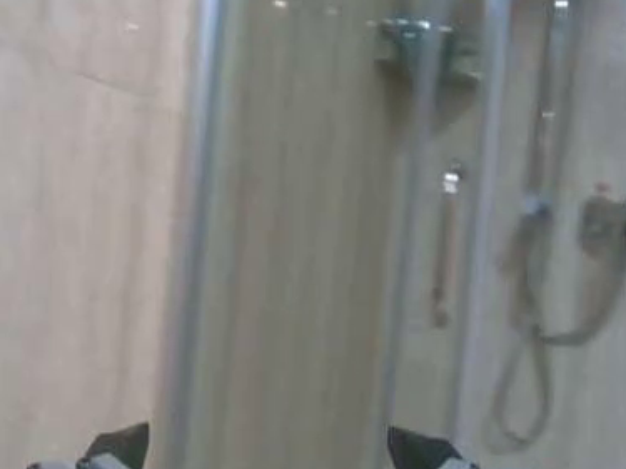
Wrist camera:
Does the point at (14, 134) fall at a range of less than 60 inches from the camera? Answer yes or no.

yes

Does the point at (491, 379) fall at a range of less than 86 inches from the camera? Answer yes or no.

yes

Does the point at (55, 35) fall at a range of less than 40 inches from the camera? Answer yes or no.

yes

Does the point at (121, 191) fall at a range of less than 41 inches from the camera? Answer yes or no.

yes

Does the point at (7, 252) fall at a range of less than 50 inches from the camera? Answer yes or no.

yes

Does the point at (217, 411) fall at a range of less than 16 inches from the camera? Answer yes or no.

no

